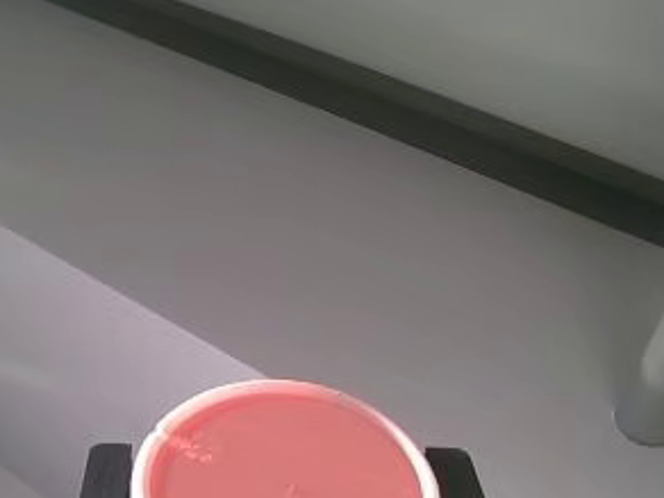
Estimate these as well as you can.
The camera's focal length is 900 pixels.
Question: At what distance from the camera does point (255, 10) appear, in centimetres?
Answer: 105 centimetres

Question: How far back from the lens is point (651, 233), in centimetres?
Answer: 92 centimetres

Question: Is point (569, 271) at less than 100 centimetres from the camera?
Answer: yes

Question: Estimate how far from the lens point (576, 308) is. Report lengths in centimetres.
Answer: 83 centimetres

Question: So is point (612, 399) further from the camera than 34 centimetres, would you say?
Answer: yes

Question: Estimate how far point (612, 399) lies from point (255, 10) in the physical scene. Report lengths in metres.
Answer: 0.58 metres

